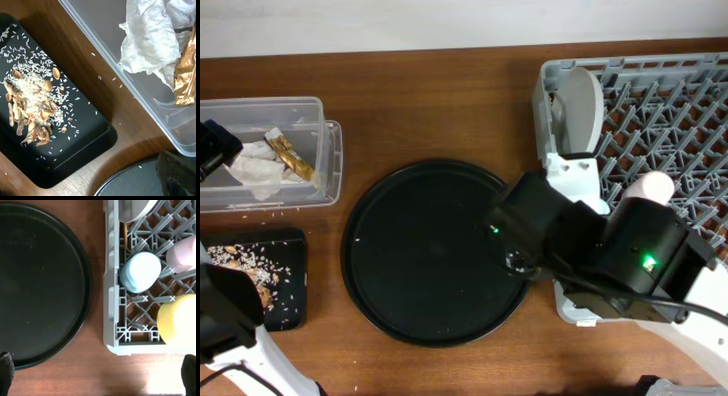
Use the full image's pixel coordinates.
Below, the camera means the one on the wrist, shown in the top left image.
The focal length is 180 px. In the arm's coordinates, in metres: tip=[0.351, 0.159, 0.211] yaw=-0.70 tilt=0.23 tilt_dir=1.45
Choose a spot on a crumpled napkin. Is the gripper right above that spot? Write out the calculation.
Crumpled napkin: pixel (148, 37)
Going straight down, the gripper lands at: (88, 85)
Error right in the picture ≈ 0.078 m
Error up in the picture ≈ 0.075 m
Picture right, in the arm's axes = (cos(yaw), sin(yaw)) = (cos(-0.70), sin(-0.70)) = (0.765, -0.644)
Picture up, in the arm's axes = (-sin(yaw), cos(yaw)) = (0.644, 0.765)
Move = error right * picture right + error up * picture up = 0.078 * (0.765, -0.644) + 0.075 * (0.644, 0.765) = (0.108, 0.007) m
Goal = tip + move = (0.351, 0.159) + (0.108, 0.007) = (0.459, 0.166) m
Distance to move = sqrt(0.108^2 + 0.007^2) = 0.108 m
Lined up (within 0.02 m)? 0.108 >= 0.02, so no
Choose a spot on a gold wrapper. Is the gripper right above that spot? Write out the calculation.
Gold wrapper: pixel (190, 65)
Going straight down, the gripper lands at: (88, 85)
Error right in the picture ≈ 0.138 m
Error up in the picture ≈ 0.040 m
Picture right, in the arm's axes = (cos(yaw), sin(yaw)) = (cos(-0.70), sin(-0.70)) = (0.765, -0.644)
Picture up, in the arm's axes = (-sin(yaw), cos(yaw)) = (0.644, 0.765)
Move = error right * picture right + error up * picture up = 0.138 * (0.765, -0.644) + 0.040 * (0.644, 0.765) = (0.131, -0.058) m
Goal = tip + move = (0.351, 0.159) + (0.131, -0.058) = (0.482, 0.101) m
Distance to move = sqrt(0.131^2 + (-0.058)^2) = 0.143 m
Lined up (within 0.02 m)? 0.143 >= 0.02, so no
